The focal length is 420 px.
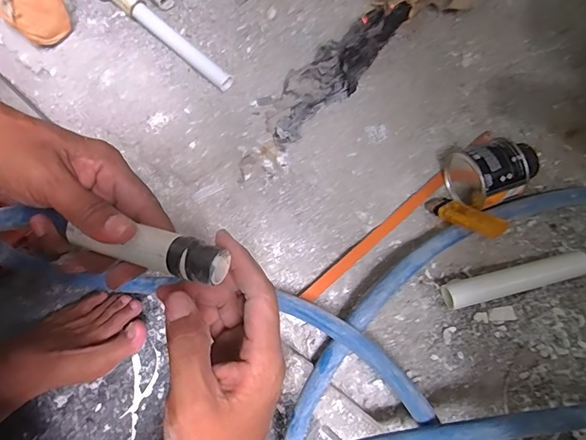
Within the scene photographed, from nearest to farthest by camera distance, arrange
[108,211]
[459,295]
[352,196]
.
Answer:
[108,211], [459,295], [352,196]

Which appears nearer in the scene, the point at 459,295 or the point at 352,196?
the point at 459,295

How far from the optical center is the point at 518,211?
45.2 cm

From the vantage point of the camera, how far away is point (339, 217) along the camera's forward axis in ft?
1.51

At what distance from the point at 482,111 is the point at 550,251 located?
181 mm

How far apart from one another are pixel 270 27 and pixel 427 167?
259 millimetres

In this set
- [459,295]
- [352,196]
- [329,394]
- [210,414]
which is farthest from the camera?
[329,394]

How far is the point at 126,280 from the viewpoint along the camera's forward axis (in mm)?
285

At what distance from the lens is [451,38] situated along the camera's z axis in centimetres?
54.6

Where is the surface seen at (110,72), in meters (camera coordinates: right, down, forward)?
(-0.206, -0.166, 0.480)

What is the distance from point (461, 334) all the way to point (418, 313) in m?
0.05

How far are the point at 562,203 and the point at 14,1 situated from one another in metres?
0.61

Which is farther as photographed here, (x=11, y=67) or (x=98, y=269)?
(x=11, y=67)

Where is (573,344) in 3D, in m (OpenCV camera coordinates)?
(0.278, 0.124, 0.421)

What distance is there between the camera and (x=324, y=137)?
0.48 metres

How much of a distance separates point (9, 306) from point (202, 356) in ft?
1.42

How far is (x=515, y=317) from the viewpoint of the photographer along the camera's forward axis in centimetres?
42.8

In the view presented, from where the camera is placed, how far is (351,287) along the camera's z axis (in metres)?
0.44

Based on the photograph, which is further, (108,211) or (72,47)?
(72,47)

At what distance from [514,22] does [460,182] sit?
0.838 feet

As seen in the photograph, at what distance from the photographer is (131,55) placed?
491mm

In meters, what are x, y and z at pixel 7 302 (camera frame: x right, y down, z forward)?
(-0.368, 0.106, 0.546)

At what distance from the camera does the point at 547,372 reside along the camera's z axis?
0.41 meters
